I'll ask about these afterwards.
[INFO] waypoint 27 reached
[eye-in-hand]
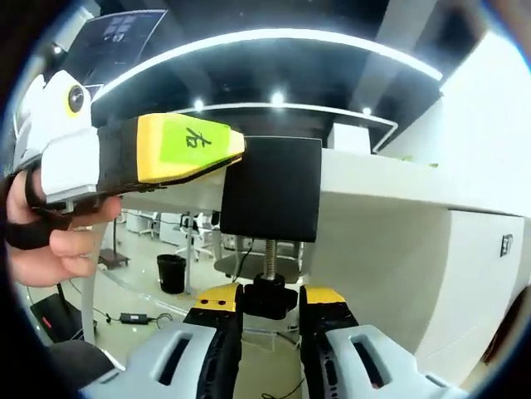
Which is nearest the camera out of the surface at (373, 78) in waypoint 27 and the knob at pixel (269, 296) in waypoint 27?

The knob at pixel (269, 296) in waypoint 27.

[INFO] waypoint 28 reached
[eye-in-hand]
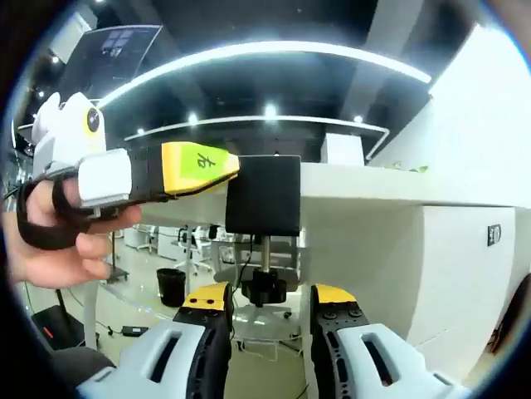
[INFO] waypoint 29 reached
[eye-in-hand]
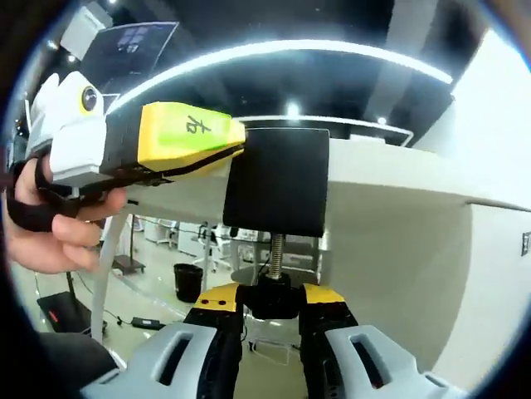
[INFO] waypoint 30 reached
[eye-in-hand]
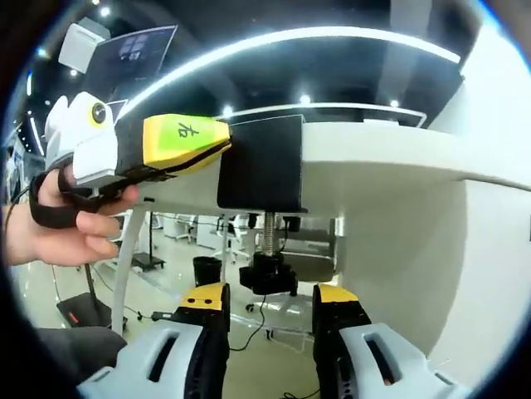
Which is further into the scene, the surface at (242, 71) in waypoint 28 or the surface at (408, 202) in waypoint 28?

The surface at (242, 71) in waypoint 28.

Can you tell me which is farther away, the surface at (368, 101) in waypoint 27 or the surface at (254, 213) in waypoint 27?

The surface at (368, 101) in waypoint 27.

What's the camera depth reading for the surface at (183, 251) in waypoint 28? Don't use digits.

Seven feet.

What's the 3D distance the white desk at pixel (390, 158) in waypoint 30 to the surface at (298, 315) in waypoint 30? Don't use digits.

Four feet.

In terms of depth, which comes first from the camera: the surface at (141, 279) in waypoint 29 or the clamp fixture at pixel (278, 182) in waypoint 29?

The clamp fixture at pixel (278, 182) in waypoint 29.

